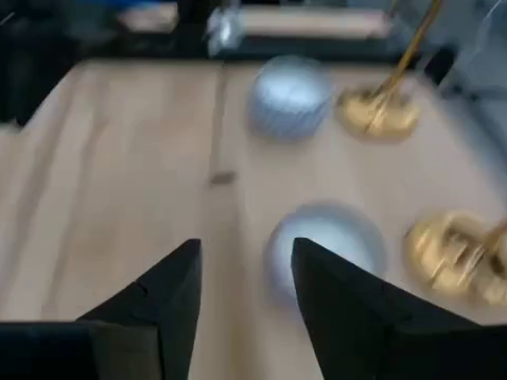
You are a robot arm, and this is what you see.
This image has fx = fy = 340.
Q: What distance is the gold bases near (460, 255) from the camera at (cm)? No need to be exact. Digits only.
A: 21
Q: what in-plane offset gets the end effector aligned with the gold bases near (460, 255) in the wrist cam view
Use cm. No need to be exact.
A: right: 14, down: 5
